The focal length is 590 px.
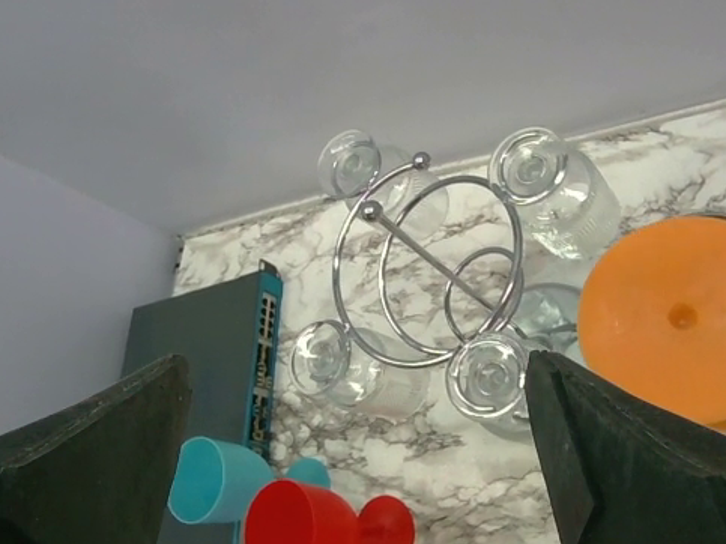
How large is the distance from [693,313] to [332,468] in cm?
54.6

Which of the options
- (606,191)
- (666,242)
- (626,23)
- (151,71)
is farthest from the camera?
(151,71)

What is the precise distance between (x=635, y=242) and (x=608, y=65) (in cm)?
40.9

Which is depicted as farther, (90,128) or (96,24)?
(90,128)

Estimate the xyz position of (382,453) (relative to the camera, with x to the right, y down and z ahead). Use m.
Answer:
(0.022, 0.202, 0.652)

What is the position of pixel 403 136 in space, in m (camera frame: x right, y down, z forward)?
(0.049, -0.163, 0.713)

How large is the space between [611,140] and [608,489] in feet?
1.969

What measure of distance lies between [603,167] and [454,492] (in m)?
0.373

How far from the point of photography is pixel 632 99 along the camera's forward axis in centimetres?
59.8

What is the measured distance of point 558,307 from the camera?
0.588 metres

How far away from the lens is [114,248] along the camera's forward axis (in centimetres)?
98.2

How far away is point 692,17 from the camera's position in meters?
0.495

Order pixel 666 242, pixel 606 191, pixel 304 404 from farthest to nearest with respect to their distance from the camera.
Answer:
pixel 304 404
pixel 606 191
pixel 666 242

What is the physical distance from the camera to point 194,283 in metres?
0.972

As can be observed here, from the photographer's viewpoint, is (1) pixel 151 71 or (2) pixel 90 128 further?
(2) pixel 90 128

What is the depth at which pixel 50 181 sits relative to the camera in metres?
0.912

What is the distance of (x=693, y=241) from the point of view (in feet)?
0.688

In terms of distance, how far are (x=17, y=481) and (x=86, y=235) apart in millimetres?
952

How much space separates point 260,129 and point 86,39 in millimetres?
208

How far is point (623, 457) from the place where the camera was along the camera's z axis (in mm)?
90

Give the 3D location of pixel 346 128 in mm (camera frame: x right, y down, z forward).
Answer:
(-19, -172, 714)

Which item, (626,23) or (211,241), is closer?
(626,23)

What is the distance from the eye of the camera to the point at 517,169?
39.3 centimetres
